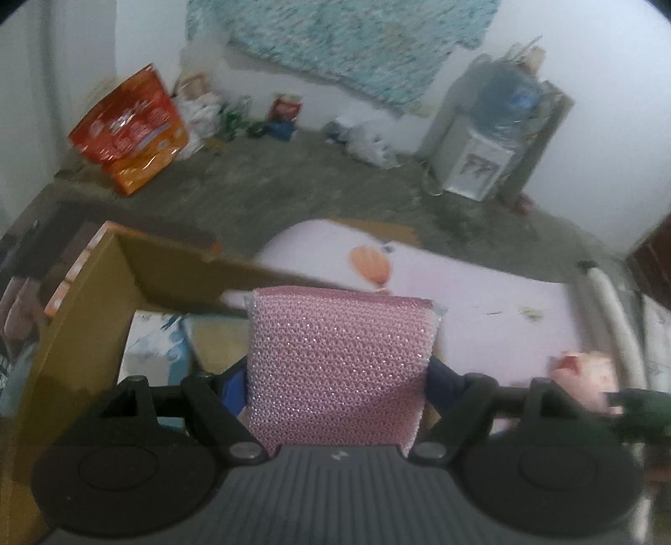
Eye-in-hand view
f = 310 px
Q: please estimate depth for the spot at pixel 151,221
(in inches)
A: ~16.9 in
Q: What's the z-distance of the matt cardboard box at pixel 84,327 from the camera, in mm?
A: ~204 mm
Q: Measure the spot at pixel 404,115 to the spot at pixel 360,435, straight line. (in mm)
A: ~1615 mm
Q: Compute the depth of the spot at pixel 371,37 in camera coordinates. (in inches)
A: ~41.8 in
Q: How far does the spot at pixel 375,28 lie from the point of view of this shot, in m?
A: ~1.025 m
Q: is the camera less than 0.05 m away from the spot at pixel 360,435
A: Nope
